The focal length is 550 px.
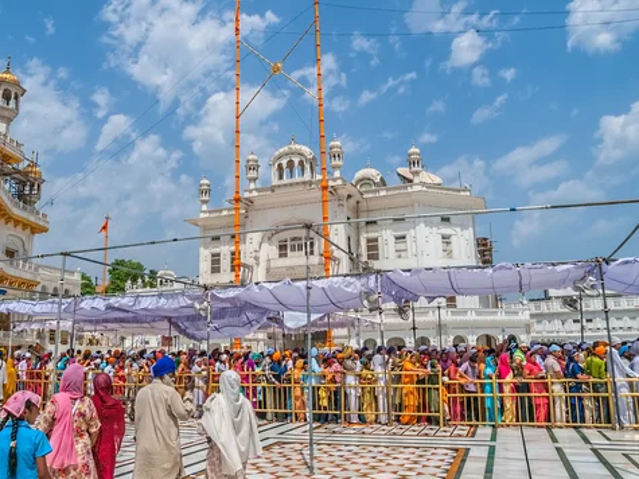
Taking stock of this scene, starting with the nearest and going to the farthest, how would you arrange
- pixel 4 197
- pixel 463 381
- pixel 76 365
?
pixel 76 365 < pixel 463 381 < pixel 4 197

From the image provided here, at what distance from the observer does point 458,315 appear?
98.4ft

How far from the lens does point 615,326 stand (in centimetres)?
3610

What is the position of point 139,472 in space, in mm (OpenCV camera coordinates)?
(-1517, 1963, 4585)

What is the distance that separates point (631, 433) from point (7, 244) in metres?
30.2

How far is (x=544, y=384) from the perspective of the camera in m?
10.9

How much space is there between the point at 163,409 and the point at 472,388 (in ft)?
26.1

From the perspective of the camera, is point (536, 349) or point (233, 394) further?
point (536, 349)

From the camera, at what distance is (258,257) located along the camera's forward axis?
35.6 metres

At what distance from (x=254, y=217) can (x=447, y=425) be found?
26.6 metres

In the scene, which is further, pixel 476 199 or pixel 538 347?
pixel 476 199

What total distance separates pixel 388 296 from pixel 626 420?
15.8 ft

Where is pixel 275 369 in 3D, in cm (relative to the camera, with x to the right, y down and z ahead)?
(-108, 314, 1333)

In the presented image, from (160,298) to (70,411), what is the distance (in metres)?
9.22

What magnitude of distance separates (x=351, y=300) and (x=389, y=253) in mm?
23152

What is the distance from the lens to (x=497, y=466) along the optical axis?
719 cm

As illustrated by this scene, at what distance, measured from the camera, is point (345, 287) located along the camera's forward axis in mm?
11366

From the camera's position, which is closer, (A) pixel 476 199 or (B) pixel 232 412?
(B) pixel 232 412

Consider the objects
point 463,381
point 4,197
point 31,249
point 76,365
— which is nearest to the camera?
point 76,365

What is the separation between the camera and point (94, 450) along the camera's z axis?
14.8 ft

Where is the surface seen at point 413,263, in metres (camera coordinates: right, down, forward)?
(5.71, 1.43, 33.88)

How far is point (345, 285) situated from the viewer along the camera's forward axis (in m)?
11.3

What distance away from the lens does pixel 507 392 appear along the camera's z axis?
10949 mm
